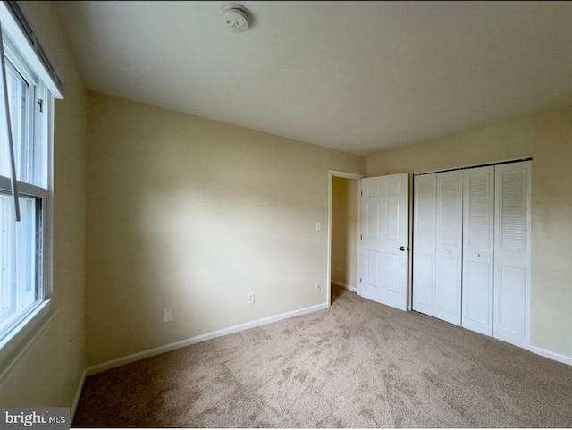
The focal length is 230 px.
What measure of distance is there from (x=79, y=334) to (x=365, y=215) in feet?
12.0

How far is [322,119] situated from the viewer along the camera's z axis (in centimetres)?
249

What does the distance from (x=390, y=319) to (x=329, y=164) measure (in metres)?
2.26

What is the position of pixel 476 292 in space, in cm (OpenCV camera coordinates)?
(223, 91, 273)

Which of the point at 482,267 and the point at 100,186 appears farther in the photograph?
the point at 482,267

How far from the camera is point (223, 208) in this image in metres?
2.58

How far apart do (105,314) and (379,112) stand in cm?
310

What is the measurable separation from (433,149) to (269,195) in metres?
2.28

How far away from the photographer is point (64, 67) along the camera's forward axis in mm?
1376

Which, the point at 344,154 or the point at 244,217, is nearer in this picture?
the point at 244,217

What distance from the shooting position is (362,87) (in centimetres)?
185

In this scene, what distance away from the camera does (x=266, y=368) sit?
202cm

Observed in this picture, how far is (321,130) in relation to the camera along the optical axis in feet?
9.29

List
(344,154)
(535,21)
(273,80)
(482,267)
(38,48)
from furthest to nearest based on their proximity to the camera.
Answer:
(344,154) → (482,267) → (273,80) → (535,21) → (38,48)

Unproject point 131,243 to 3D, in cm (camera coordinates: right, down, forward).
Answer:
(-138, 26, 209)

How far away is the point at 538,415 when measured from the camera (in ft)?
5.10

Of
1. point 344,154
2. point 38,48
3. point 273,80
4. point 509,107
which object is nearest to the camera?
point 38,48

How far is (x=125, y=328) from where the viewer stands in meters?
2.08

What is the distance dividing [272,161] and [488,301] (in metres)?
2.98

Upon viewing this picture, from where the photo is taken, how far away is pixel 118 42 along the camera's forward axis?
139 centimetres

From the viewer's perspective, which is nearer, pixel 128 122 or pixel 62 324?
pixel 62 324

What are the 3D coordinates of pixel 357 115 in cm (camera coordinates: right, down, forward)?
(72, -101, 238)

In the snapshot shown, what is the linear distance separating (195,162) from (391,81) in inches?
74.8
